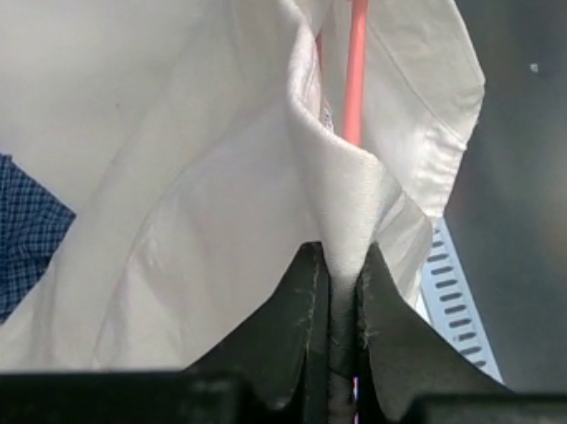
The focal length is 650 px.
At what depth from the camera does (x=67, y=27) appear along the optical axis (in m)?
0.58

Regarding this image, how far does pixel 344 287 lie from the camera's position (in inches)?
4.76

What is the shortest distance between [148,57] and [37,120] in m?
0.11

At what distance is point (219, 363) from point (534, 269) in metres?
0.49

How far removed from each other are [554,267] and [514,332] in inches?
2.69

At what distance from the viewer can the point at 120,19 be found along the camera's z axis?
0.59 m

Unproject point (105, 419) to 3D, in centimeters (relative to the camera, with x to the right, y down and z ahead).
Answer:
(-0.9, 1.1, 3.4)

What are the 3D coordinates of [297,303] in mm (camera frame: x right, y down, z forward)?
(2, 15, 107)

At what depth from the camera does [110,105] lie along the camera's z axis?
55.6 centimetres

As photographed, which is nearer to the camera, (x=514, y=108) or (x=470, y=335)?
(x=470, y=335)

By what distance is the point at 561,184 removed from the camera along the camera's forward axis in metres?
0.55

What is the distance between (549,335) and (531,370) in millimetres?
33

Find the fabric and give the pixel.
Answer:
[360,128]

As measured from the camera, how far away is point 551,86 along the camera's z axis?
0.59 m

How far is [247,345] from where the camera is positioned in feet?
0.30

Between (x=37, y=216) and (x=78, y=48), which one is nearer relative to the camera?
(x=37, y=216)

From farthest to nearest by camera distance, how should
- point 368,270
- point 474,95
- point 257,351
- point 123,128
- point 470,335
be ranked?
point 123,128 → point 470,335 → point 474,95 → point 368,270 → point 257,351

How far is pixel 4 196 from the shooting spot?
50.5cm
